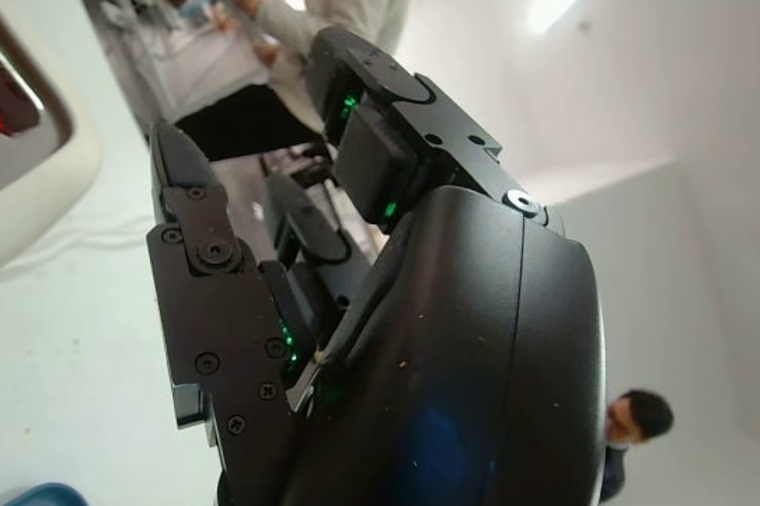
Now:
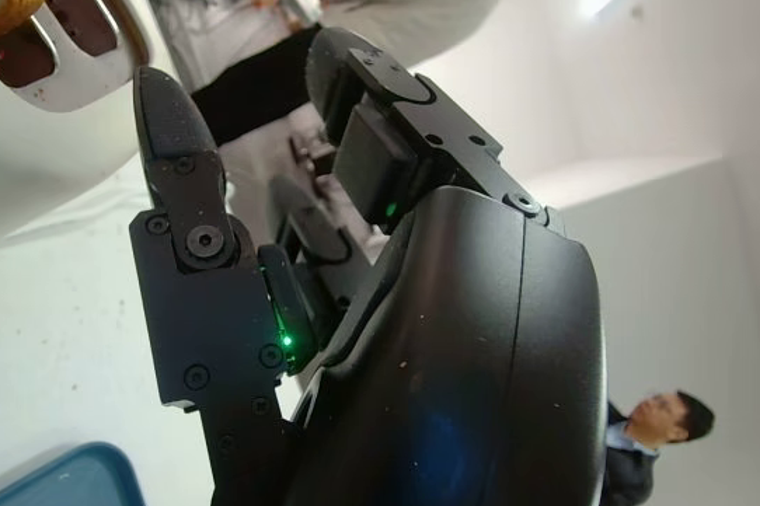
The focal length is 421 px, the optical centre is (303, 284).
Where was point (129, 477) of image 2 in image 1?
out of view
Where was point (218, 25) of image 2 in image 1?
[182, 50]
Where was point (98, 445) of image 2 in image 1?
[53, 486]
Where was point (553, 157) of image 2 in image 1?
[515, 167]
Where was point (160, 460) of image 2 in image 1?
[119, 495]
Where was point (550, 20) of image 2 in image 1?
[504, 37]
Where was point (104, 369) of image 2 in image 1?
[58, 409]
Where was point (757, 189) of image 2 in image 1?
[708, 189]
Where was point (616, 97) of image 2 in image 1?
[570, 108]
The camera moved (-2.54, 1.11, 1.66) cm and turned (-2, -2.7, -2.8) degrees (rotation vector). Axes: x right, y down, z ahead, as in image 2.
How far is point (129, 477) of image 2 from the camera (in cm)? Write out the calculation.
Match in image 1: out of view, so can't triangulate
Depth: about 27.5 cm
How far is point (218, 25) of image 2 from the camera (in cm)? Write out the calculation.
Match in image 1: (182, 50)
Lens distortion: small
Without the rotation = (182, 50) rotated by (2, 2.7, 2.8) degrees = (213, 28)
Shift in x = 213 - 218 = -5 px, too small to triangulate
Depth: about 255.5 cm
